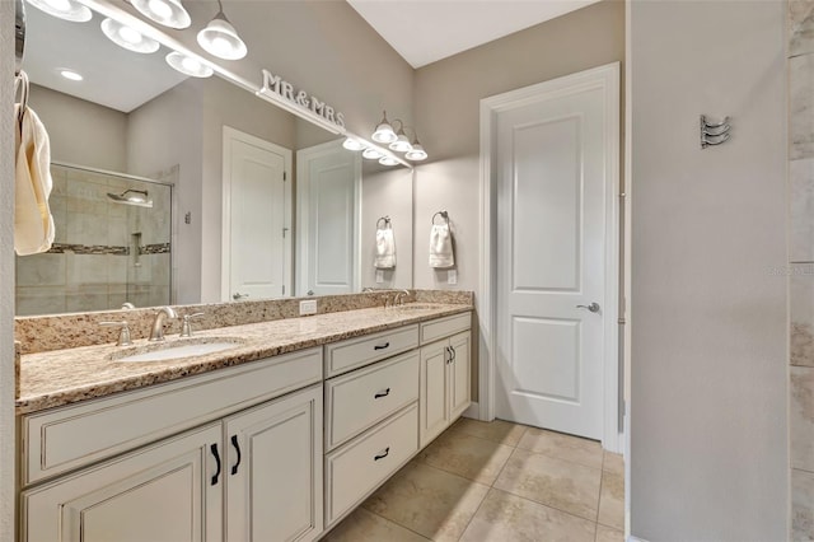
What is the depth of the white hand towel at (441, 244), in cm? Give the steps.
Edge pixels: (442, 223), (441, 269)
True size ≈ 36.1 cm
Size in pixels = sqrt((442 - 441)^2 + (269 - 223)^2) = 46 px
Focal length ≈ 350 px
Depth = focal length * true size / size in pixels = 350 * 36.1 / 46 = 274.7 cm
